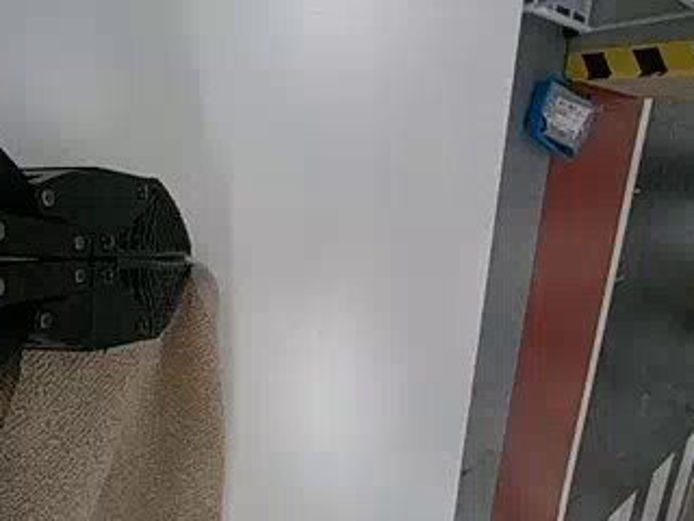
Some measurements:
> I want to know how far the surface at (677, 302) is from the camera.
361.9 centimetres
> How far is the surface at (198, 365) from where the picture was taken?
22.9 centimetres
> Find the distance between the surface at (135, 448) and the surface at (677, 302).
432.7 centimetres
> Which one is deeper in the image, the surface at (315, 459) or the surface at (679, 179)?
the surface at (679, 179)
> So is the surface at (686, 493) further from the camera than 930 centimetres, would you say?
no
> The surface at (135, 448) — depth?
22.6 centimetres
